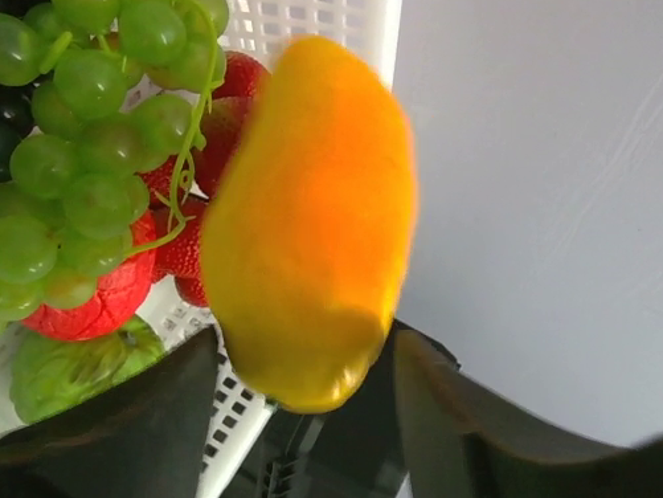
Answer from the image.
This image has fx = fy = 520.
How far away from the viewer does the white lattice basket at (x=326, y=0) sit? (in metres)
0.241m.

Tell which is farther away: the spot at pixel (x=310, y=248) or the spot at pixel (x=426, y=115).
The spot at pixel (x=426, y=115).

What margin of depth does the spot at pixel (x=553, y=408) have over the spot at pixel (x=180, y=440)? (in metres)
0.628m.

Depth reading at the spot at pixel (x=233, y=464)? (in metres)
0.316m.

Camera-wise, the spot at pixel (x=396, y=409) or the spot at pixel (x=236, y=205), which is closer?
The spot at pixel (x=236, y=205).

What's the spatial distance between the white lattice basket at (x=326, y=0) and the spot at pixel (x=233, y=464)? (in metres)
0.265m.

